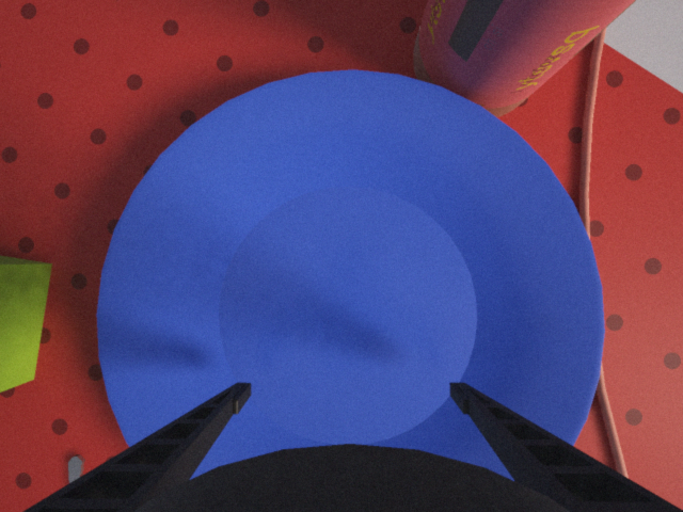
What's the distance to point 347,152 from the camera position, in millimeters? Roughly is fine. Answer: Around 169 millimeters.
Out of point 459,44 and the plate at pixel 350,274, which is closer in? Answer: It's point 459,44.
For this image, determine the depth of point 19,42. Answer in millimeters. Roughly is fine. Answer: I'd say 183 millimeters.
Calculate the distance from point 209,62 to the plate at pixel 350,274. Answer in millimeters. Roughly is fine. Answer: I'd say 137 millimeters.
What's the depth to point 209,62, in millimeters? Roughly is fine. Answer: The camera is 181 millimeters from point 209,62.
Give me the range from the camera to point 53,100. Answer in millimeters. Roughly is fine. Answer: Roughly 182 millimeters from the viewpoint.
How much distance separates the camera from point 310,313, in millimeters? Roughly is fine. Answer: Its depth is about 174 millimeters.
What's the distance from my viewpoint to point 267,70, in millimeters? Roughly is fine. Answer: It's 180 millimeters away.
